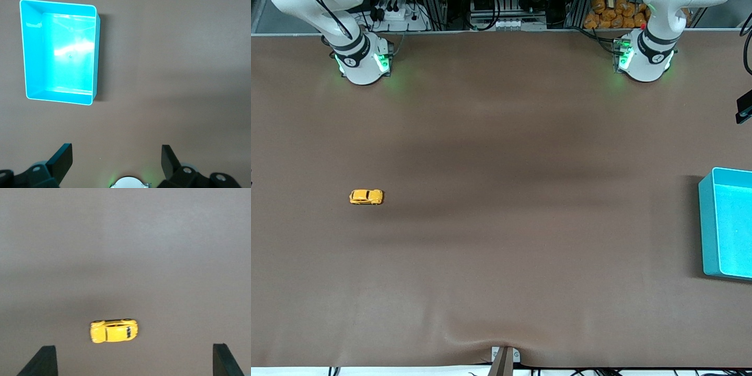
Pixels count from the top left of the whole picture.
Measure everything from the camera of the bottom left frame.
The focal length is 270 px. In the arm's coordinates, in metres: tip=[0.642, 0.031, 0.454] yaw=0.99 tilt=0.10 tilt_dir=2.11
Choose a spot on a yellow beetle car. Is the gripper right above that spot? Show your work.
Yellow beetle car: at (113, 330)
Spot straight below the gripper: (137, 273)
Gap right in the image ~ -0.055 m
Gap up in the image ~ -0.121 m
Image right, in the arm's axes = (cos(yaw), sin(yaw)) = (cos(0.99), sin(0.99)) = (0.549, 0.836)
Image up, in the arm's axes = (-sin(yaw), cos(yaw)) = (-0.836, 0.549)
Move = gap right * image right + gap up * image up = -0.055 * (0.549, 0.836) + (-0.121) * (-0.836, 0.549) = (0.071, -0.112) m
Target = tip + move = (0.642, 0.031) + (0.071, -0.112) = (0.713, -0.081) m
Distance to move = sqrt(0.071**2 + (-0.112)**2) = 0.133 m
Lined up (within 0.02 m)? 0.133 >= 0.02, so no
